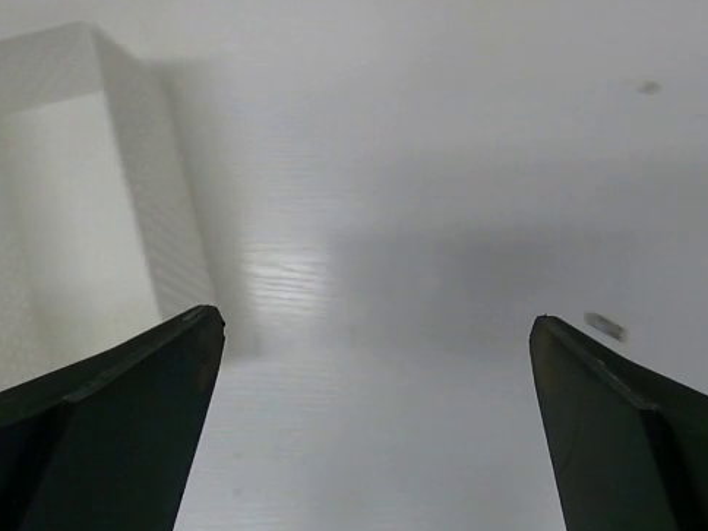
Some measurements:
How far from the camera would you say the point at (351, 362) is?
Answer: It's about 396 mm away.
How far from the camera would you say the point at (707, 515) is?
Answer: It's about 63 mm away.
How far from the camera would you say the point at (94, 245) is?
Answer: It's about 398 mm away.
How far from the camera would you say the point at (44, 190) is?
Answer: It's about 398 mm away.
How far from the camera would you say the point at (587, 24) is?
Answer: It's about 385 mm away.
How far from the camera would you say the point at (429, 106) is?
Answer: It's about 391 mm away.
